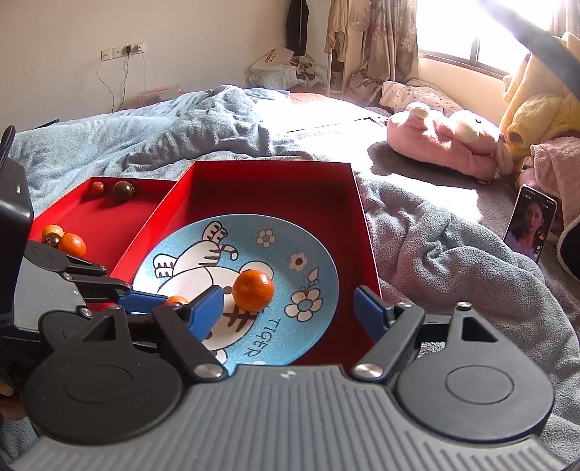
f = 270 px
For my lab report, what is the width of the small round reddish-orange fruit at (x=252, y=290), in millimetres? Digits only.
37

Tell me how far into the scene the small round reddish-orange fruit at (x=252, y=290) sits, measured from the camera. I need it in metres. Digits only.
0.233

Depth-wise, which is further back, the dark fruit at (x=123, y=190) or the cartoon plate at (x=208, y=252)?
dark fruit

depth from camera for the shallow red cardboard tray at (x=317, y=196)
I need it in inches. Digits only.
15.1

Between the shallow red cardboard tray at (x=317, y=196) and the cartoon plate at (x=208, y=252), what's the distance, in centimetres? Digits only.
17.0

